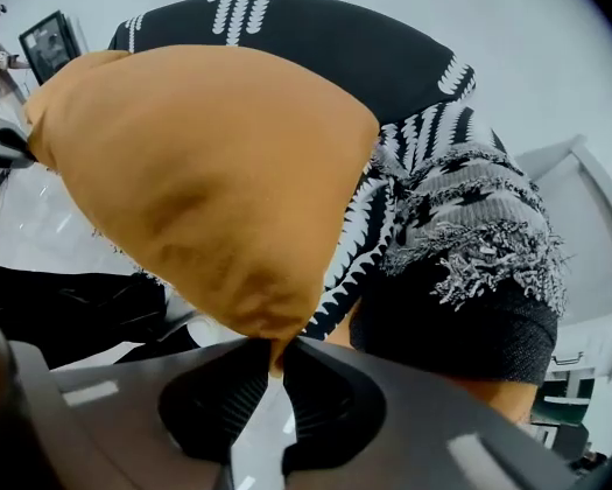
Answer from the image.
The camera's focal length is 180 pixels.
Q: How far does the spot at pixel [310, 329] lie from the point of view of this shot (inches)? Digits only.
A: 9.2
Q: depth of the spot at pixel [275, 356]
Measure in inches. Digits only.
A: 3.7
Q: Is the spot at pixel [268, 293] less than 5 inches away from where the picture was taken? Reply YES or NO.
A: YES
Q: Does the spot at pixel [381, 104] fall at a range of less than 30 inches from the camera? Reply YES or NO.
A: YES
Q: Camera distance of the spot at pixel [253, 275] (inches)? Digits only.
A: 3.9
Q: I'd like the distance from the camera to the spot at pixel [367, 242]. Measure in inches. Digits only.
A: 11.1
